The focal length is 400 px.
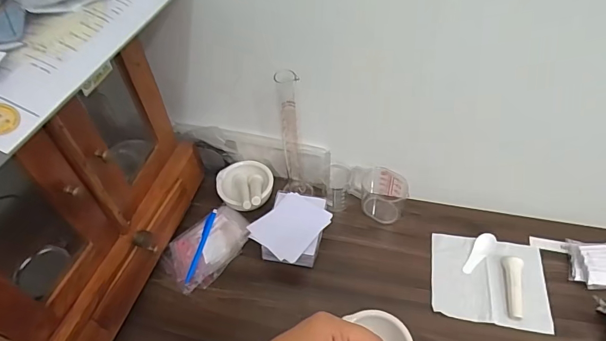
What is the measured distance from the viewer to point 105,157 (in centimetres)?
48.1

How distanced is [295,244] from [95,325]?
0.293 meters

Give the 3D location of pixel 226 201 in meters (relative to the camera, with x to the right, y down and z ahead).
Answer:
(-0.137, 0.055, 0.723)

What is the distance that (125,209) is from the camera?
1.879 ft

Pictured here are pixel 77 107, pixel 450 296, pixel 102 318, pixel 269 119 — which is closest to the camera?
pixel 77 107

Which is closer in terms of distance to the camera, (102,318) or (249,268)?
(102,318)

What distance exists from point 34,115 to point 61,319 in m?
0.285

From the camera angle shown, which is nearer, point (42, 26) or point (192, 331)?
point (42, 26)

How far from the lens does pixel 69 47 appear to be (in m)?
0.381

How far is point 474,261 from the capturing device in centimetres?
63.3

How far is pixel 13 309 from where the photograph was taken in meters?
0.423

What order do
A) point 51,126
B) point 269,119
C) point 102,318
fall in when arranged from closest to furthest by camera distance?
point 51,126
point 102,318
point 269,119

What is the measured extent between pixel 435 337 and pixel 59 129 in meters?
0.548

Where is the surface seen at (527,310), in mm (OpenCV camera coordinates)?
(320, 200, 574)

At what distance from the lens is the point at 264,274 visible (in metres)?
0.652

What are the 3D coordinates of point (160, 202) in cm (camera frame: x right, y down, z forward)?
(-22.1, 5.0, 62.5)

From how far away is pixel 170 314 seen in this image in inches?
24.20

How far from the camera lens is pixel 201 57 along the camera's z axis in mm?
601

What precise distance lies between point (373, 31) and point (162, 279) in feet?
1.672

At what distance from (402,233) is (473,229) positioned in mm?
116

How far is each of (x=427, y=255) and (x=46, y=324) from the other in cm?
53.4

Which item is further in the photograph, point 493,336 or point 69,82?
point 493,336

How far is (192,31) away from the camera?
0.568 metres
